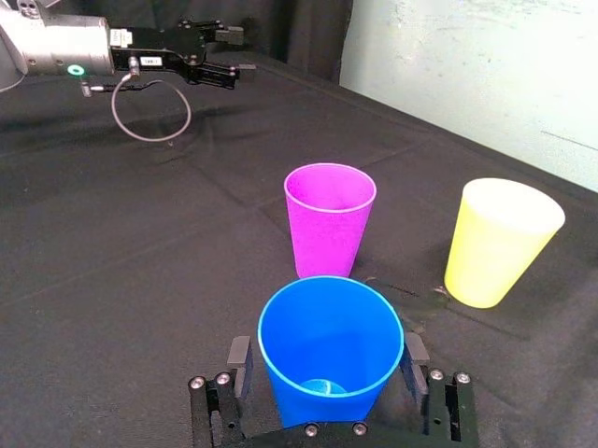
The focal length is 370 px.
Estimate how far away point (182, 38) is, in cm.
40.4
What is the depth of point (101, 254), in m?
0.31
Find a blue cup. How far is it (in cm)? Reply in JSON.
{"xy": [331, 333], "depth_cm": 18.9}
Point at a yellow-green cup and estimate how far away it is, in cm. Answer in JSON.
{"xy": [489, 245], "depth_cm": 23.5}
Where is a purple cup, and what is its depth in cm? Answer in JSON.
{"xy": [331, 196], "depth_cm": 29.2}
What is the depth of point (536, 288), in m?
0.30
